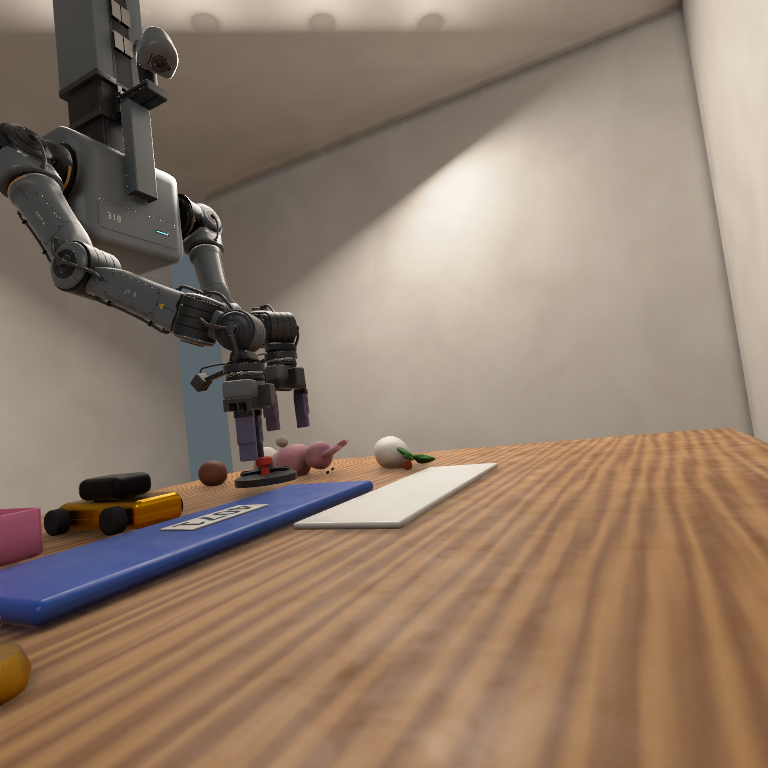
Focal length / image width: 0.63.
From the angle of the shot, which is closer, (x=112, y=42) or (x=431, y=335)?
(x=112, y=42)

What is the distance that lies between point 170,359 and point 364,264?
1.469 metres

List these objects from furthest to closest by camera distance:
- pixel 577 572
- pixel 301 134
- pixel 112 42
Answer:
pixel 301 134
pixel 112 42
pixel 577 572

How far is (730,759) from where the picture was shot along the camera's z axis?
144mm

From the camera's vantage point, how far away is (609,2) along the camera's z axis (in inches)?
71.49

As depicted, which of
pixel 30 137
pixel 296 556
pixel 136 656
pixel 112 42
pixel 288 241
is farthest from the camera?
pixel 288 241

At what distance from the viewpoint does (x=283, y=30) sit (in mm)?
1766

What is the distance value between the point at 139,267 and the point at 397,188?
1.427 meters

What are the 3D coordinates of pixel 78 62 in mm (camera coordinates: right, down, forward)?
(-759, -799, 1227)

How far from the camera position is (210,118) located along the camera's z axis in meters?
2.205

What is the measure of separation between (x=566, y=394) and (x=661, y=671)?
1.962m

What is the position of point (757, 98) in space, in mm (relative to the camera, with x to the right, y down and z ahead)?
(929, -710, 1228)

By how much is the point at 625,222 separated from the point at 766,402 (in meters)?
0.841

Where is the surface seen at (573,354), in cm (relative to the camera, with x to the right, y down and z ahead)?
(78.0, -12.1, 203.2)

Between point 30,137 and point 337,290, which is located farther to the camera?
point 337,290

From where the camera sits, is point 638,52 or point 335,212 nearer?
point 638,52

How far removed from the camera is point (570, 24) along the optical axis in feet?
6.237

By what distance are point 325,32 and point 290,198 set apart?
0.953m

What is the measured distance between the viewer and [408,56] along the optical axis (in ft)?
6.458

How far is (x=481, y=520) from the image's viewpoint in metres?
0.477

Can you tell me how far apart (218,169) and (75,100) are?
145.5 centimetres

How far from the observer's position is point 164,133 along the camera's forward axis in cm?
227.3

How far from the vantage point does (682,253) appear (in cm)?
186.6
